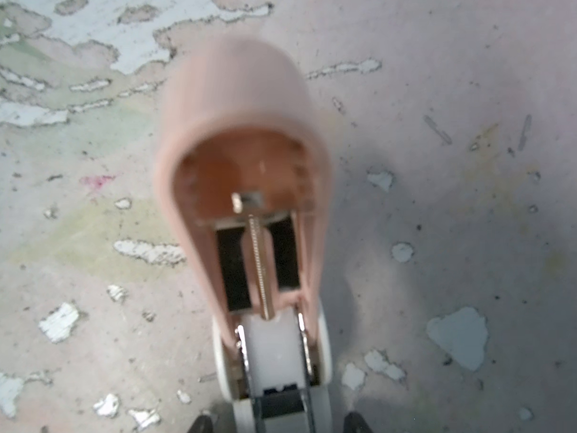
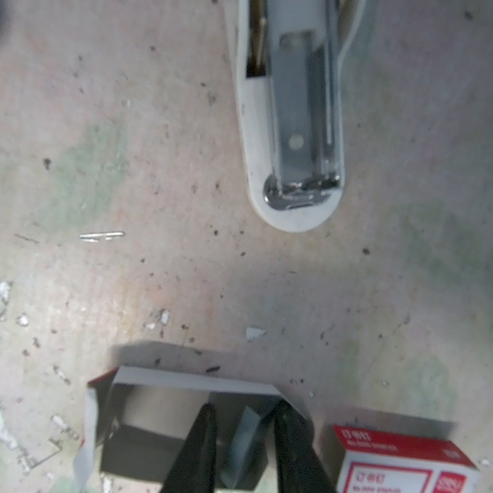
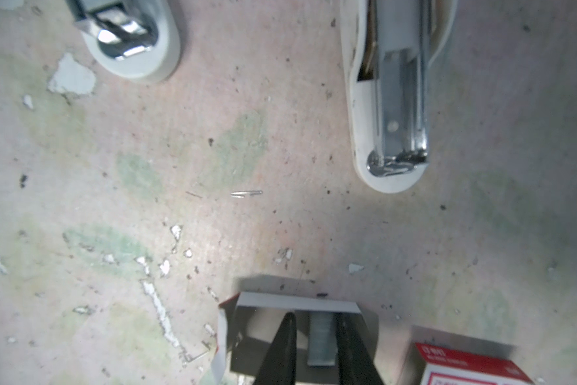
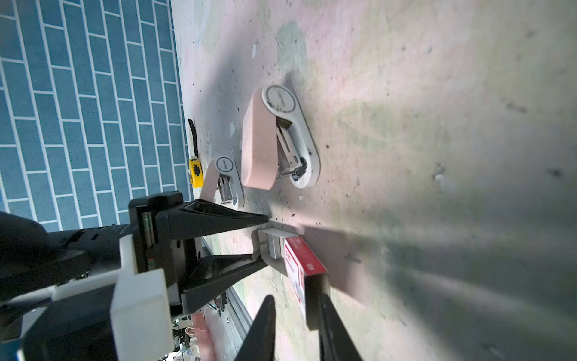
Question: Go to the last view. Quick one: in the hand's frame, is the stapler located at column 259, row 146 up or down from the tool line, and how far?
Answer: Looks like 2.2 inches up.

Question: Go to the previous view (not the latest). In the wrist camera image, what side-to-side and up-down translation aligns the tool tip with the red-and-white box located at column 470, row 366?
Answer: You'd go 2.7 inches right and 0.7 inches down.

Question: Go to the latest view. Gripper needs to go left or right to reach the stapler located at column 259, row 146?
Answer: Left, no doubt.

